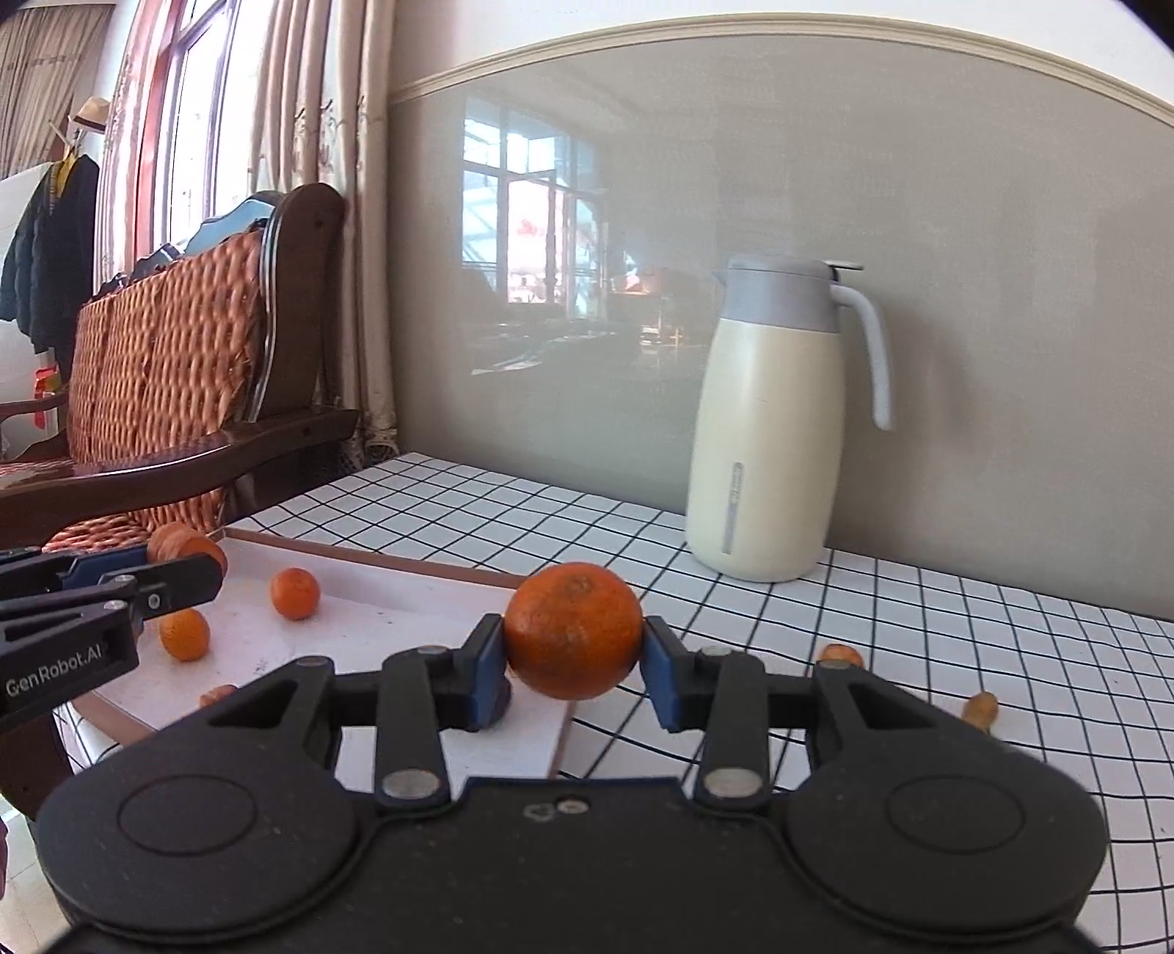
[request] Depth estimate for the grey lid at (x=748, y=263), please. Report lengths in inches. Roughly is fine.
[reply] It's roughly 16 in from the lens.
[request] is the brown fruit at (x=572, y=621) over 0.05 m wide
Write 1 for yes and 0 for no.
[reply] 0
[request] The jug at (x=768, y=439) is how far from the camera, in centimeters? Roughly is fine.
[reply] Close to 42 cm.
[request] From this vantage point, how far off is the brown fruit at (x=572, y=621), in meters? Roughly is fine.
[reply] It's about 0.13 m away.
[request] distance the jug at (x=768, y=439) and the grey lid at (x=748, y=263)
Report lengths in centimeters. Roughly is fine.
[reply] About 15 cm.
